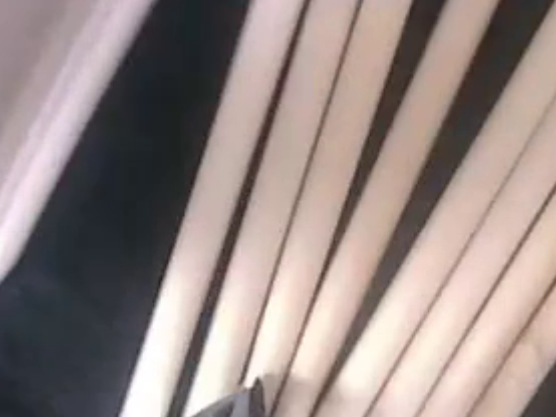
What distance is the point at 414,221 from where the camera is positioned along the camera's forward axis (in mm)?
121

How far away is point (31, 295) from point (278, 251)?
0.04 m

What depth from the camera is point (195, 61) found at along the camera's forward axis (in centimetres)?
12.6

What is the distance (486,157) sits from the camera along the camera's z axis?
0.382 ft

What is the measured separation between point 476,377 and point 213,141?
0.156 ft

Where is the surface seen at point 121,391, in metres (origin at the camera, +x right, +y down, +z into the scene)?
(-0.023, 0.027, 0.135)

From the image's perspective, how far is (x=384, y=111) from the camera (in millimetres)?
118

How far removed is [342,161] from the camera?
0.12m

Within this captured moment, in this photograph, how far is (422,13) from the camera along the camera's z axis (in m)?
0.12

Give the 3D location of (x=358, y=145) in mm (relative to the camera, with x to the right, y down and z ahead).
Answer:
(10, -8, 119)

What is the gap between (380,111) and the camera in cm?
11.8

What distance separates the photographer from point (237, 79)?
0.12 metres

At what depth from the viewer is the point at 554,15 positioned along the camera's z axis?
0.369ft

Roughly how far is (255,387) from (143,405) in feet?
0.06

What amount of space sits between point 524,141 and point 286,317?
40 millimetres

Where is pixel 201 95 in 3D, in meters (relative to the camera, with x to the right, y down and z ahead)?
(-0.010, -0.015, 0.127)

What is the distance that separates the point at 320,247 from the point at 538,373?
0.03 m

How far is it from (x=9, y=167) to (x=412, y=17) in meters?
0.05
